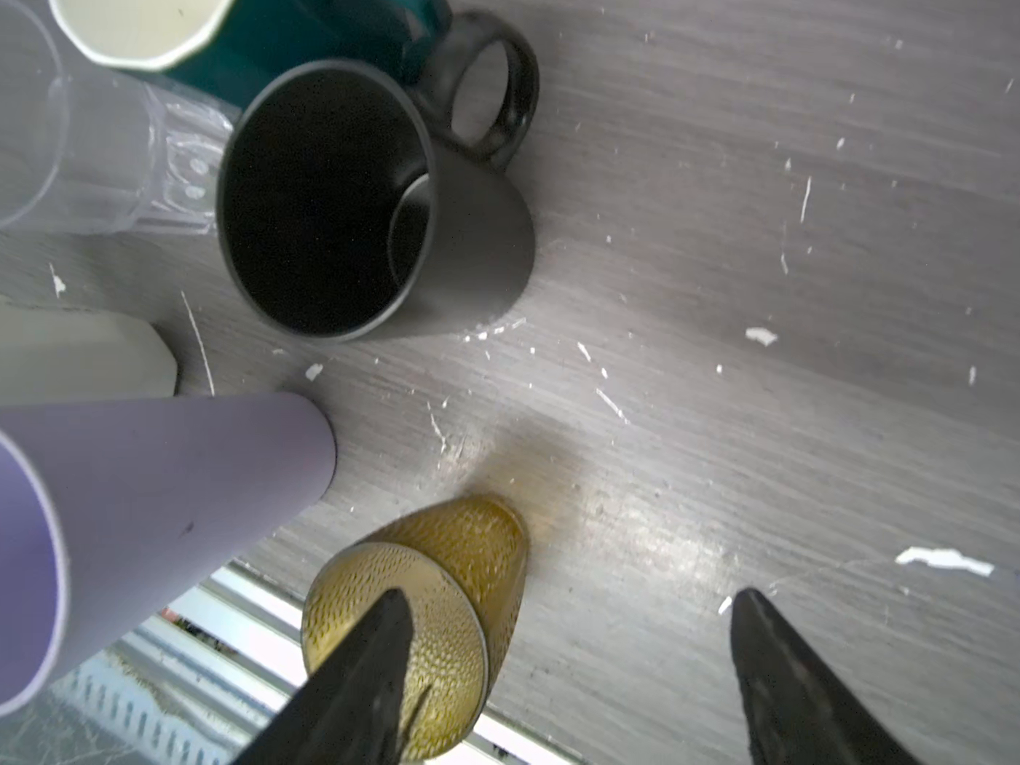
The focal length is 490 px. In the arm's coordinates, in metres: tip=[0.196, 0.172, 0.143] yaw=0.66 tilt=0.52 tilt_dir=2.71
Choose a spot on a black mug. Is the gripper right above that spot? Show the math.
Black mug: at (373, 220)
Going straight down, the gripper lands at: (657, 448)
Error right in the image: about -0.125 m
Error up in the image: about 0.097 m
Image right, in the arm's axes = (cos(yaw), sin(yaw)) = (cos(0.66), sin(0.66)) = (0.790, 0.613)
Image up, in the arm's axes = (-sin(yaw), cos(yaw)) = (-0.613, 0.790)
Move = error right * image right + error up * image up = -0.125 * (0.790, 0.613) + 0.097 * (-0.613, 0.790) = (-0.158, 0.000) m
Target = tip + move = (0.196, 0.172) + (-0.158, 0.000) = (0.038, 0.172) m
Distance to move = sqrt((-0.158)^2 + 0.000^2) = 0.158 m
Lined up (within 0.02 m)? 0.158 >= 0.02, so no
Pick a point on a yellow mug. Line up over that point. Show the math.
Yellow mug: at (451, 554)
Going straight down, the gripper lands at: (657, 448)
Error right in the image: about -0.065 m
Error up in the image: about -0.024 m
Image right, in the arm's axes = (cos(yaw), sin(yaw)) = (cos(0.66), sin(0.66)) = (0.790, 0.613)
Image up, in the arm's axes = (-sin(yaw), cos(yaw)) = (-0.613, 0.790)
Move = error right * image right + error up * image up = -0.065 * (0.790, 0.613) + (-0.024) * (-0.613, 0.790) = (-0.037, -0.059) m
Target = tip + move = (0.196, 0.172) + (-0.037, -0.059) = (0.159, 0.113) m
Distance to move = sqrt((-0.037)^2 + (-0.059)^2) = 0.070 m
Already lined up (within 0.02 m)? 0.070 >= 0.02, so no
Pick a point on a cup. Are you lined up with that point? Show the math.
Cup: at (233, 8)
Going straight down, the gripper lands at: (657, 448)
Error right in the image: about -0.108 m
Error up in the image: about 0.136 m
Image right, in the arm's axes = (cos(yaw), sin(yaw)) = (cos(0.66), sin(0.66)) = (0.790, 0.613)
Image up, in the arm's axes = (-sin(yaw), cos(yaw)) = (-0.613, 0.790)
Move = error right * image right + error up * image up = -0.108 * (0.790, 0.613) + 0.136 * (-0.613, 0.790) = (-0.169, 0.041) m
Target = tip + move = (0.196, 0.172) + (-0.169, 0.041) = (0.027, 0.213) m
Distance to move = sqrt((-0.169)^2 + 0.041^2) = 0.174 m
Lined up (within 0.02 m)? 0.174 >= 0.02, so no
